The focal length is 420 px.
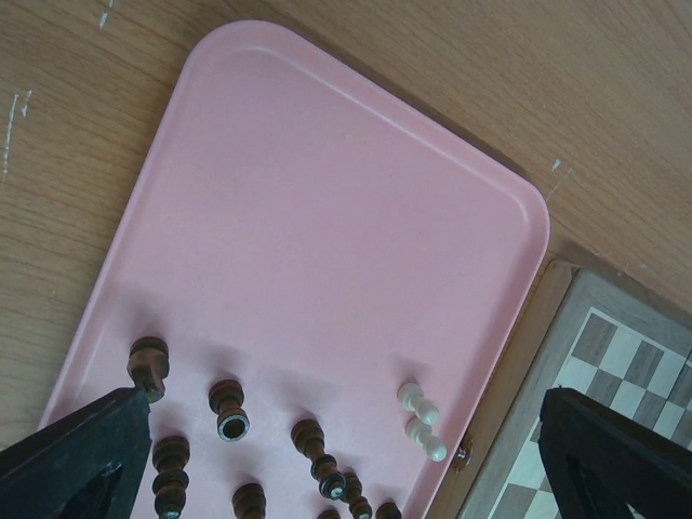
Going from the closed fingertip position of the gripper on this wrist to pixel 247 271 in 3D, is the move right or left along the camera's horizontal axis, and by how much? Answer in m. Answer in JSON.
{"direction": "left", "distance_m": 0.047}

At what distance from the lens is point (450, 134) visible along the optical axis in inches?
8.72

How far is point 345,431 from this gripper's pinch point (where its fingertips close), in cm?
16.2

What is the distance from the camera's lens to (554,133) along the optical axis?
25.9cm

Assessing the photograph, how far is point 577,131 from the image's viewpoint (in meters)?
0.266

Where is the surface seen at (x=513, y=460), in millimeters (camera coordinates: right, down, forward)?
(110, 127, 269)

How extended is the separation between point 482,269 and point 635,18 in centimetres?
18.7

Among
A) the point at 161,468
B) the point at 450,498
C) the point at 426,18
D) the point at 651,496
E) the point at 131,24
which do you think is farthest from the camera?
the point at 450,498

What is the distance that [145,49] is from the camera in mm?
173

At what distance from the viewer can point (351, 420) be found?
244 millimetres

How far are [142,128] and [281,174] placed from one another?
0.063 m

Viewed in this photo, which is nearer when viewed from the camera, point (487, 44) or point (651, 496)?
point (651, 496)

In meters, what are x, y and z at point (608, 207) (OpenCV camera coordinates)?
(0.184, -0.038, 0.289)

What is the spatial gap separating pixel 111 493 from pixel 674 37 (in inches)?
15.16

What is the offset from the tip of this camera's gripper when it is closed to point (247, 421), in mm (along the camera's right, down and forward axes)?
(-43, 36, 92)

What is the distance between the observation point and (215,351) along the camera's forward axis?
0.207 meters

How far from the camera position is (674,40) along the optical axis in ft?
0.921

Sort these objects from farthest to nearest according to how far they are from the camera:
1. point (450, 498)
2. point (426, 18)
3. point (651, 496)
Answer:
point (450, 498) → point (426, 18) → point (651, 496)

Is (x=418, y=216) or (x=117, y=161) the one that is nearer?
(x=117, y=161)

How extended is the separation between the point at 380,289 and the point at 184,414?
0.118 metres

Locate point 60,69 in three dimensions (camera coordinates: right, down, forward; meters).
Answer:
(-0.111, -0.076, 0.164)

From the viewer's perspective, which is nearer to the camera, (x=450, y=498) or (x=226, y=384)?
(x=226, y=384)

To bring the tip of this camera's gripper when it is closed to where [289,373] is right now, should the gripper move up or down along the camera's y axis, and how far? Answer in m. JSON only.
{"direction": "down", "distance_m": 0.025}

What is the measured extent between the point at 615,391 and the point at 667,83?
8.47 inches

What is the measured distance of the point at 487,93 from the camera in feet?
0.776

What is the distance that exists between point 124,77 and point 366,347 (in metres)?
0.174

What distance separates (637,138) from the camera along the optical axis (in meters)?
0.286
